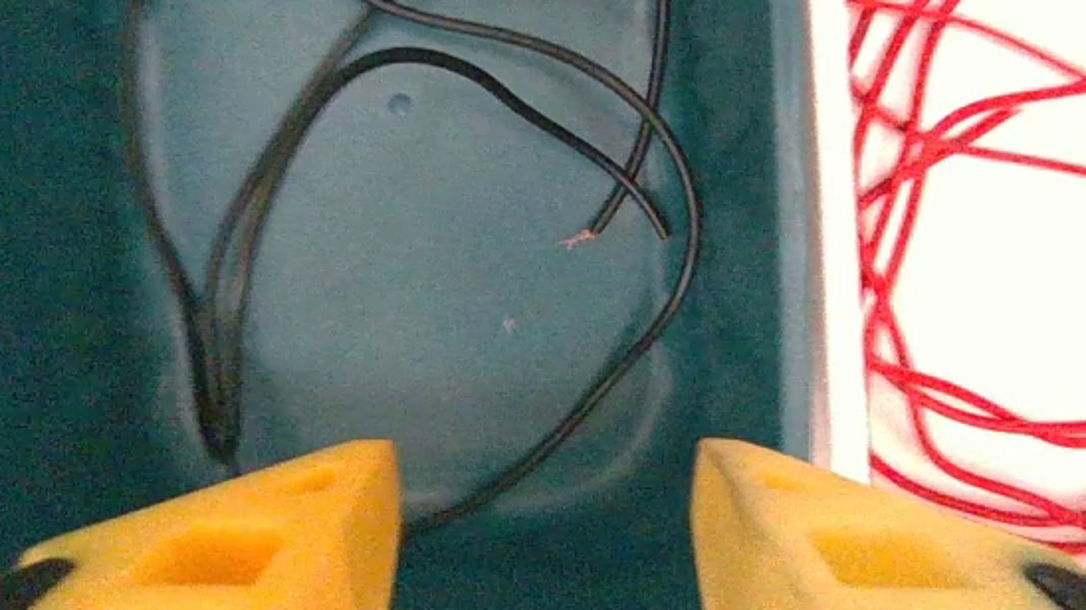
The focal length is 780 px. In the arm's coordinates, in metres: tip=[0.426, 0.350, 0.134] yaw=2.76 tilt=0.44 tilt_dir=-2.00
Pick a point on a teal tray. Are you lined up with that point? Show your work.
Teal tray: pixel (429, 315)
Where the gripper would land: (536, 318)
Error right in the image ≈ -0.028 m
Error up in the image ≈ 0.000 m
Image right, in the arm's axes = (cos(yaw), sin(yaw)) = (cos(2.76), sin(2.76)) = (-0.928, 0.372)
Image up, in the arm's axes = (-sin(yaw), cos(yaw)) = (-0.372, -0.928)
Move = error right · image right + error up · image up = -0.028 · (-0.928, 0.372) + 0.000 · (-0.372, -0.928) = (0.026, -0.010) m
Target = tip + move = (0.426, 0.350) + (0.026, -0.010) = (0.452, 0.340) m
Length of the move = √(0.026² + (-0.010)²) = 0.028 m
Lined up (within 0.02 m)? 0.028 ≥ 0.02, so no
